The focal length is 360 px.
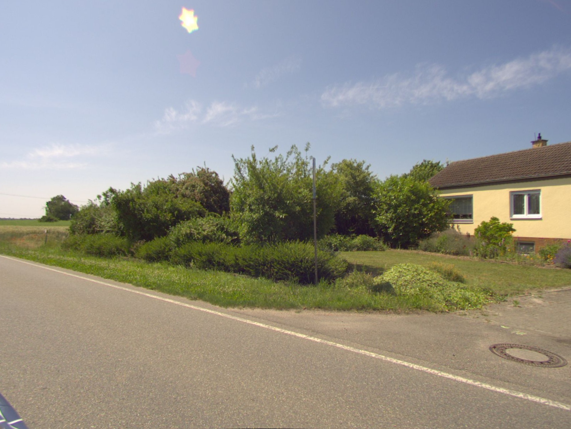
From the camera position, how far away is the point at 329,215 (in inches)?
415

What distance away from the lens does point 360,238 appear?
1844cm

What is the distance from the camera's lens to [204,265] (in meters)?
9.82

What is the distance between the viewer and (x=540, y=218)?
17.6m

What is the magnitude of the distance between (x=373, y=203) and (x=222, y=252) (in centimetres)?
1357

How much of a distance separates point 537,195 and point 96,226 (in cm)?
2257

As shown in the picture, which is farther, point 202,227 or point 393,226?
point 393,226

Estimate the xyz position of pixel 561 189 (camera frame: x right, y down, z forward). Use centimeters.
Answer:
(1254, -110, 1683)

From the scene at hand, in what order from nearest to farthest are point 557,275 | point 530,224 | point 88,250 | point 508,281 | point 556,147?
point 508,281 → point 557,275 → point 88,250 → point 530,224 → point 556,147

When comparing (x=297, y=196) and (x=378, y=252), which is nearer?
(x=297, y=196)

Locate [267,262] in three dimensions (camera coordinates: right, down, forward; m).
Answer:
(-0.44, 1.12, 8.53)

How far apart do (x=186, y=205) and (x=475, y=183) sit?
15.8 metres

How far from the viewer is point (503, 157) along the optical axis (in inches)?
861

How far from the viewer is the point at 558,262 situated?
39.9 feet

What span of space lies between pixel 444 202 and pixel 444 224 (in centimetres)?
119

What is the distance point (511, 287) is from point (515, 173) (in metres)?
13.3

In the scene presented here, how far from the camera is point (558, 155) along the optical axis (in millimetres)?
18568

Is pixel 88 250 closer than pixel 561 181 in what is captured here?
Yes

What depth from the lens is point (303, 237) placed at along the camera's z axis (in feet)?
34.7

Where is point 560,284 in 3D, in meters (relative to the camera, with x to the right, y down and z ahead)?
(6.50, 1.61, 8.78)

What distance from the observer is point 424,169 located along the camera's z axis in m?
30.8

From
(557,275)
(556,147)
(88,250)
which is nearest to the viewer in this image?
(557,275)

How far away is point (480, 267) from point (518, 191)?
29.5 ft
